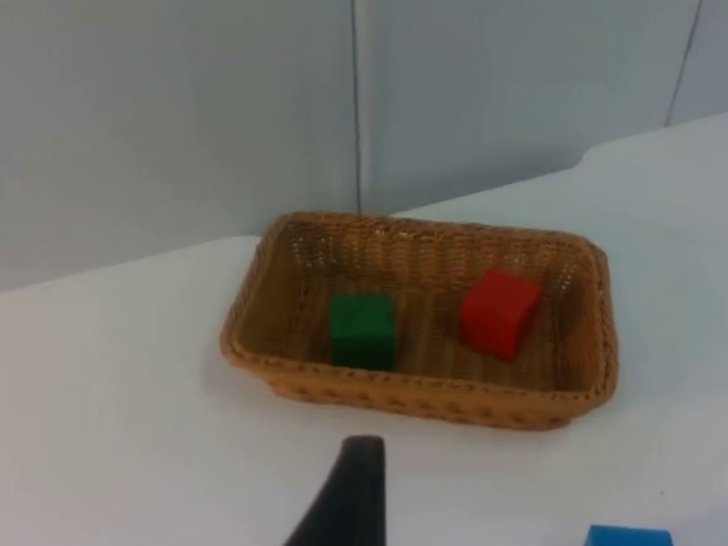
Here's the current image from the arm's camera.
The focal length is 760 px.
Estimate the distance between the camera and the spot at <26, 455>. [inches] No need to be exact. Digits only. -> 23
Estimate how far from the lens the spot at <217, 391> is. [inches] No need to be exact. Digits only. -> 24
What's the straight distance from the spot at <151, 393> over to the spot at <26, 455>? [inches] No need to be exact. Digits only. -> 4
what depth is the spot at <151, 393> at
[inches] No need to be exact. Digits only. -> 24
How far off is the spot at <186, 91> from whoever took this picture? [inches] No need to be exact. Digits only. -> 26
